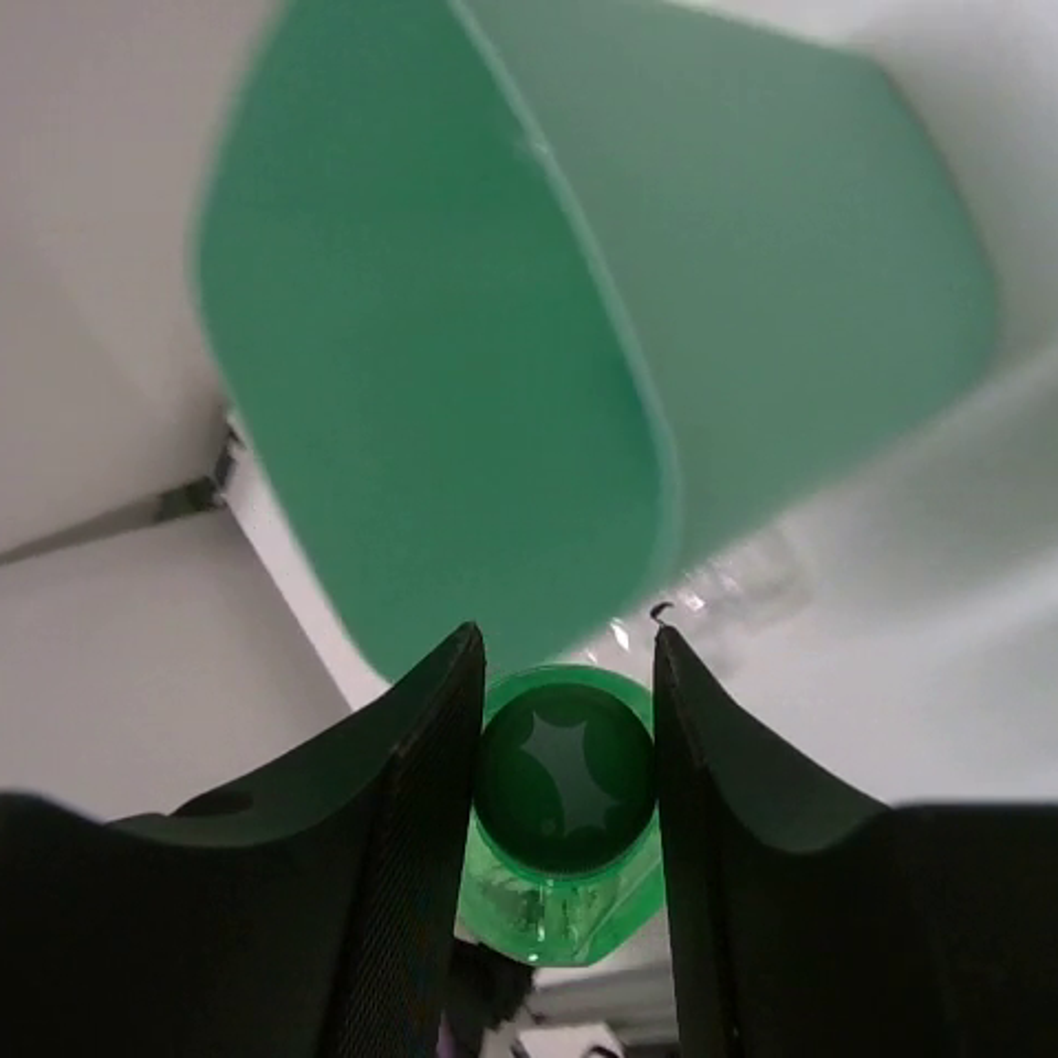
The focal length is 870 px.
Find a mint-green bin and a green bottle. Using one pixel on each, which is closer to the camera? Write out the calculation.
Mint-green bin: at (486, 386), depth ≈ 41.0 cm
Green bottle: at (541, 776), depth ≈ 13.0 cm
Compare the depths: 13.0 < 41.0
Answer: green bottle
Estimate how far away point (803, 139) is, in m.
0.289
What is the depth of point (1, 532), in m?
0.885
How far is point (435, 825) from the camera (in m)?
0.107
